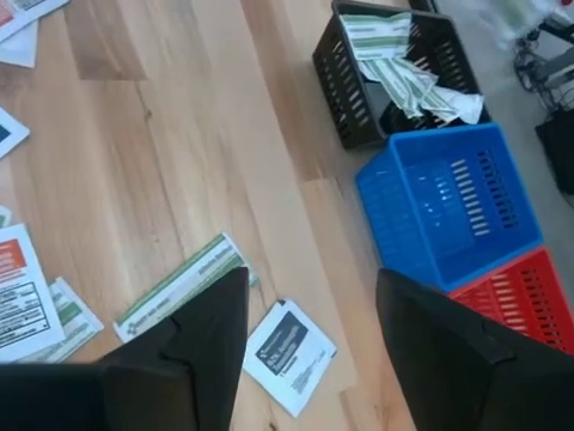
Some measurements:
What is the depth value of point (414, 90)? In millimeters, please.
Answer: 326 millimeters or so.
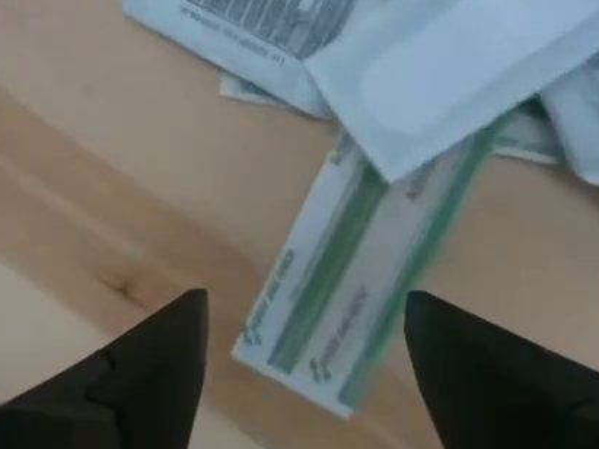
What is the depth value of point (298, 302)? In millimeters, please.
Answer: 122 millimeters or so.
